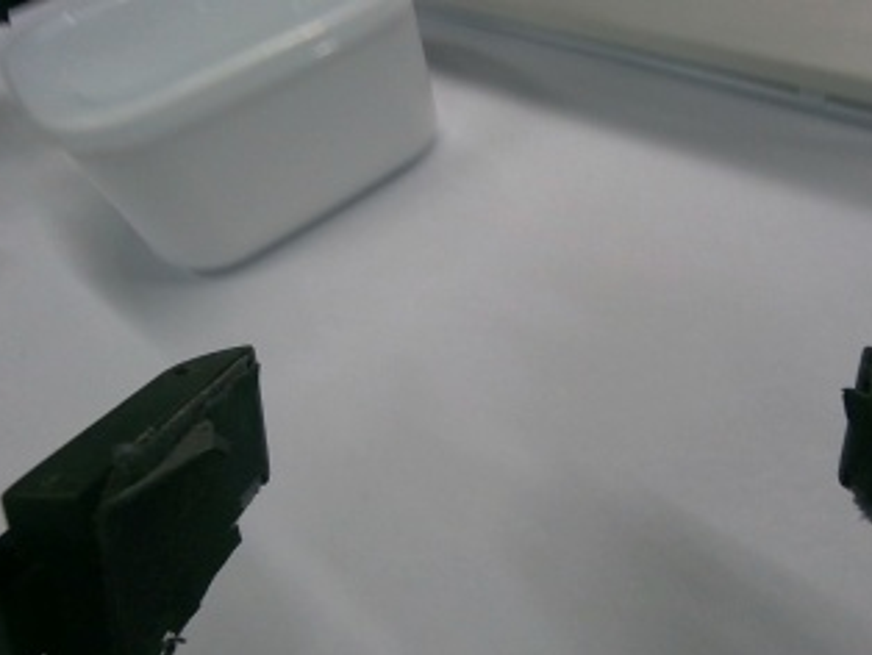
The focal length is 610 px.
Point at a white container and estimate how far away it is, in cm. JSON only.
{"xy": [237, 109], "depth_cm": 17.6}
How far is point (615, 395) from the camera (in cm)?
15.6
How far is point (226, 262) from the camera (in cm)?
20.7
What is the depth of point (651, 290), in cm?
17.6
